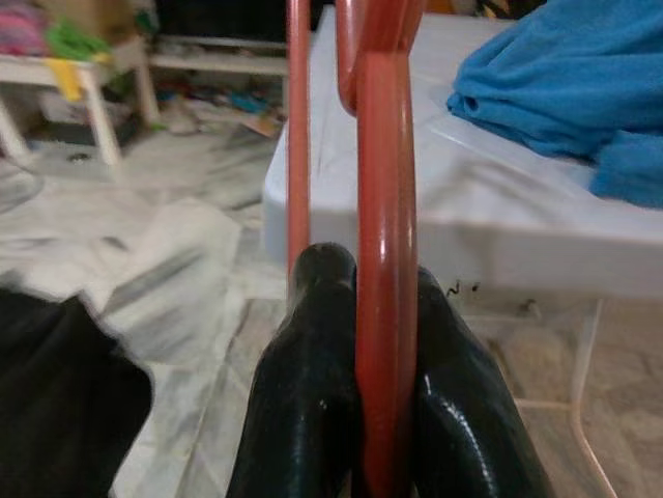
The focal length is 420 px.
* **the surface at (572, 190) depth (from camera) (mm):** 235
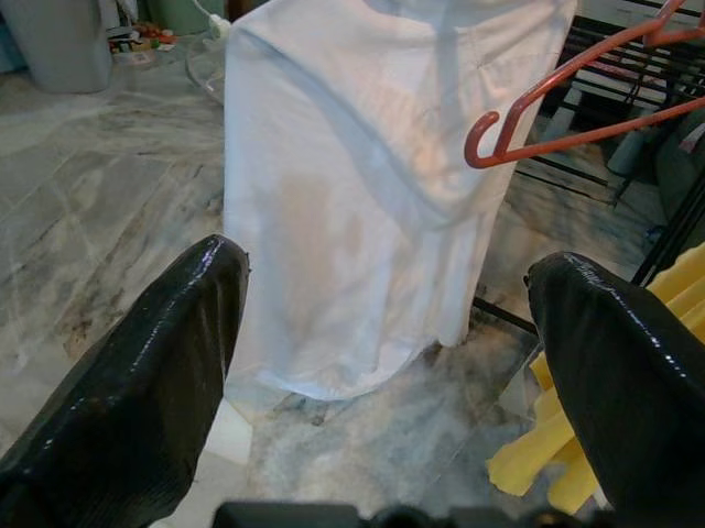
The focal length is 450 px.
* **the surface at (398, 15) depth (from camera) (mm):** 395
